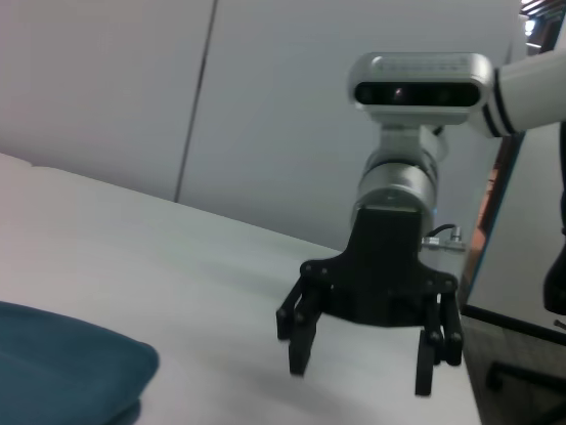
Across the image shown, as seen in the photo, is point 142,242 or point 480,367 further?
point 480,367

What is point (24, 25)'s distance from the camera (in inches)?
34.68

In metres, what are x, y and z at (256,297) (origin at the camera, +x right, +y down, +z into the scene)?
(-0.027, 0.085, 0.620)

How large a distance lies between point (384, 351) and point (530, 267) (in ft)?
5.781

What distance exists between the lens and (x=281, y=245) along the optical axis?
0.804 m

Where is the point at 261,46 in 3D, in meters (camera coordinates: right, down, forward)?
(-0.029, -0.224, 0.840)

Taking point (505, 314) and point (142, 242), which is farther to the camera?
point (505, 314)

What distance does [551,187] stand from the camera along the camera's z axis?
2088 millimetres

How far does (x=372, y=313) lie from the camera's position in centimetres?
37.5

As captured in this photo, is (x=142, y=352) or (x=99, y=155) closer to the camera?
(x=142, y=352)

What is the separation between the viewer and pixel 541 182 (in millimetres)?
2089

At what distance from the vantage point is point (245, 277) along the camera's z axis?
66.4 cm

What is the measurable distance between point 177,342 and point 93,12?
56.1 cm

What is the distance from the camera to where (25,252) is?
58.4cm

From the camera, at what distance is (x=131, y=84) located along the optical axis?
0.879m

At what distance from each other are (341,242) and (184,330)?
0.405 meters

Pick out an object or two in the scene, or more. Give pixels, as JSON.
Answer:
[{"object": "shirt", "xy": [39, 377]}]

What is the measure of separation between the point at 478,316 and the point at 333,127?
159.3cm
